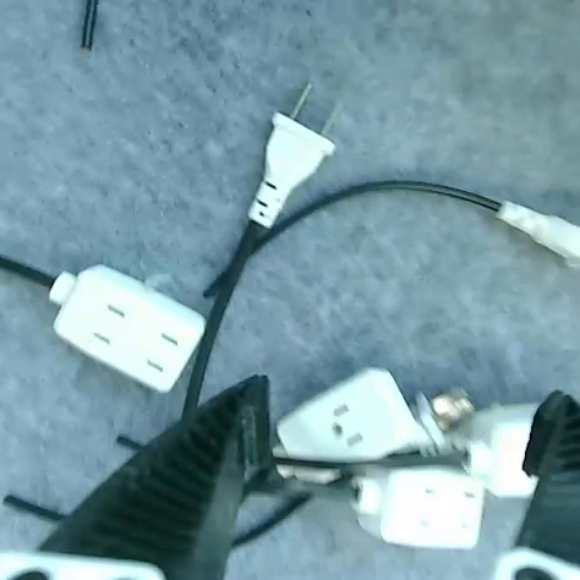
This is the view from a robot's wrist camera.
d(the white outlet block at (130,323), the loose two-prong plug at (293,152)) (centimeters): 8.7
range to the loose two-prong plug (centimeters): 20.3
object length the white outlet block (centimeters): 5.6
